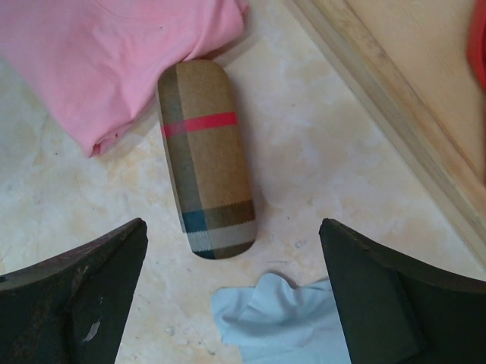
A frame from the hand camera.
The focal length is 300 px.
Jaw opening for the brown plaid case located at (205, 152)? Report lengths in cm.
5.9 cm

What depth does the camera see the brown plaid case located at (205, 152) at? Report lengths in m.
0.223 m

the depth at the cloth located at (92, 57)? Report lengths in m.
0.247 m

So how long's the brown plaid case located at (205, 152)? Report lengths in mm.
154 mm

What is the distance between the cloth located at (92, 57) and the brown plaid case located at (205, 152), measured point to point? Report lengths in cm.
13.0 cm

